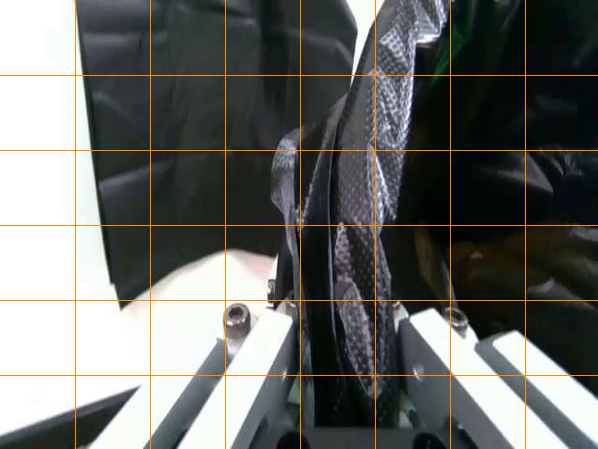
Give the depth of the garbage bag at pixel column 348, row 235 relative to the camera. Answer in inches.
3.5 inches
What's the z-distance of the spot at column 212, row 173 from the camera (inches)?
15.4 inches
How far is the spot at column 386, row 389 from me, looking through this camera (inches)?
3.3 inches
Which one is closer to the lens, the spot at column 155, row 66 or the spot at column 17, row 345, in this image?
the spot at column 155, row 66
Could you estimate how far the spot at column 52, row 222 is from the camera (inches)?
13.0 inches
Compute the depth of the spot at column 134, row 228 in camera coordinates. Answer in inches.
13.0 inches
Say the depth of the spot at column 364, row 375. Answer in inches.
3.3 inches
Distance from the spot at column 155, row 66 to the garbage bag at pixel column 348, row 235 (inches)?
11.5 inches
